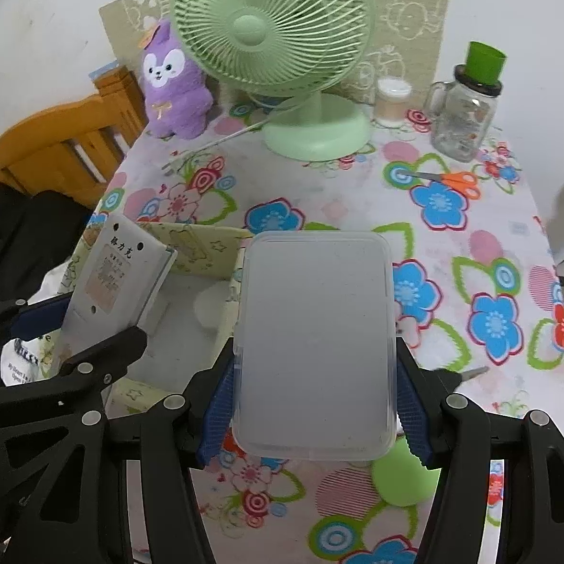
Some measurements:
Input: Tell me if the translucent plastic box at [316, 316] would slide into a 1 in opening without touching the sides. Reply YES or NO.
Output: NO
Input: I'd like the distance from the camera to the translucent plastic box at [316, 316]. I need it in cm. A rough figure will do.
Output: approximately 10 cm
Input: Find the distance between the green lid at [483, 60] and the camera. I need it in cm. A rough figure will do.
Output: approximately 25 cm
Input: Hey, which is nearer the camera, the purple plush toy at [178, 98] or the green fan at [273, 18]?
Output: the green fan
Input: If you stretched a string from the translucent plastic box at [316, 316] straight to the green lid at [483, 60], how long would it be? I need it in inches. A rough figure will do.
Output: approximately 15 in
